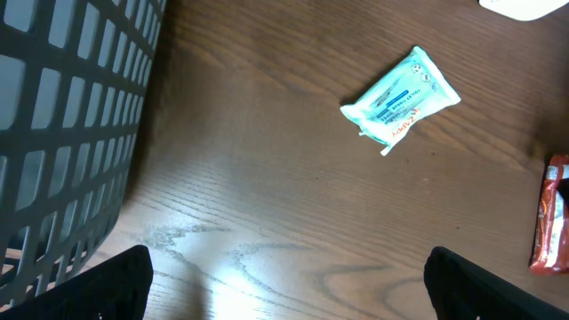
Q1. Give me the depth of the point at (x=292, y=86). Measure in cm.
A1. I'd say 34.7 cm.

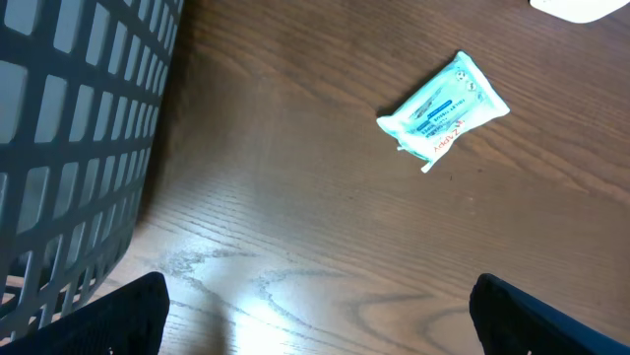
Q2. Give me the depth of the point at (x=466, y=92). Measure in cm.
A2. I'd say 34.2 cm.

